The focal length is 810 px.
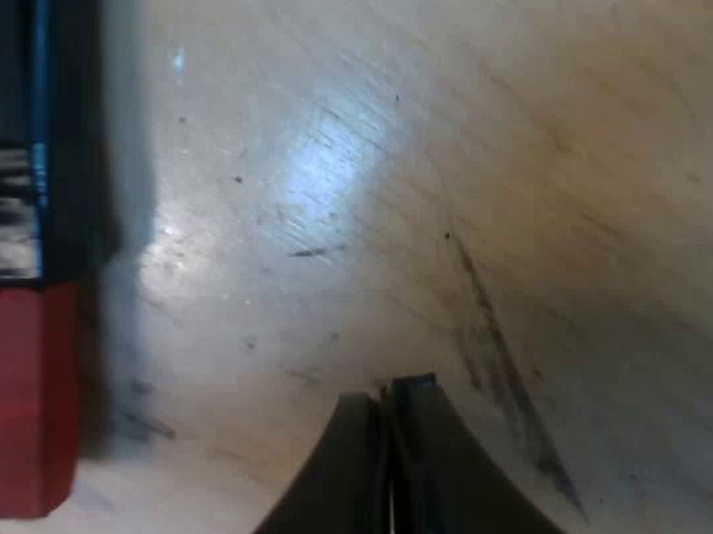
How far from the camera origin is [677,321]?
0.173 meters

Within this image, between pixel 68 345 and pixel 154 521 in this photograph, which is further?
pixel 154 521

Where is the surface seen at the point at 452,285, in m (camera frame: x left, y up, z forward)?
(-0.021, -0.004, 0.177)

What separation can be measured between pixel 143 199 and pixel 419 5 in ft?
0.242

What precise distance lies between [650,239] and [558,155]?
1.04 inches

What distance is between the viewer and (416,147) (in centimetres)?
17.5

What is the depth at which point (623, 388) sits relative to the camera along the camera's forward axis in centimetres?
17.6

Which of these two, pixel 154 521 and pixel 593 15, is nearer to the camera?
pixel 593 15

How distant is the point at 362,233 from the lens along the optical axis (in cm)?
17.8

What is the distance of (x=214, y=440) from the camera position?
0.187 metres

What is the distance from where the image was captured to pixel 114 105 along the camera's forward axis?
0.595ft

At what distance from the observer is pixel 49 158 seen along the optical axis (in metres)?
0.159

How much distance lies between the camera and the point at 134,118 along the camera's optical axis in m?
0.181

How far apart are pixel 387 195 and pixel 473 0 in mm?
45

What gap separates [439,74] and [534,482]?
0.092m

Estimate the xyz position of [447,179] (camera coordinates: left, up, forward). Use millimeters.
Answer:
(-20, 19, 175)

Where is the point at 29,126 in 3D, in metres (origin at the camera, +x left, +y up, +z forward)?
(0.062, 0.027, 0.157)

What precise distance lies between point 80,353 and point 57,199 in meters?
0.043

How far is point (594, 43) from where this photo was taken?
169mm

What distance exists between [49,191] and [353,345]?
0.070m
